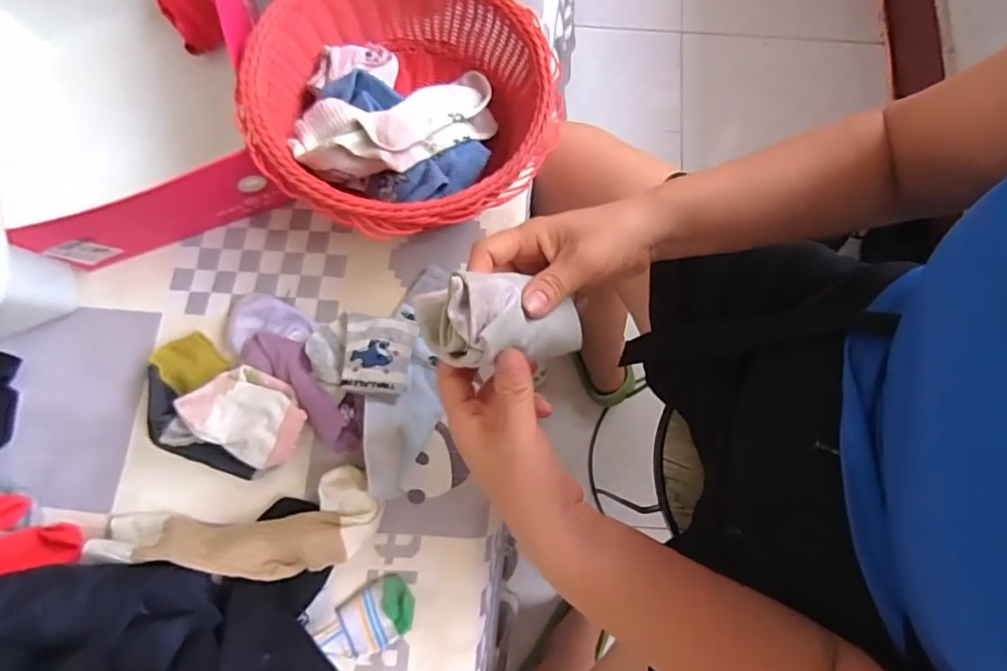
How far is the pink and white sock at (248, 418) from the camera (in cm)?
49.0
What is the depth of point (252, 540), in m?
0.449
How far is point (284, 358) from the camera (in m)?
0.505
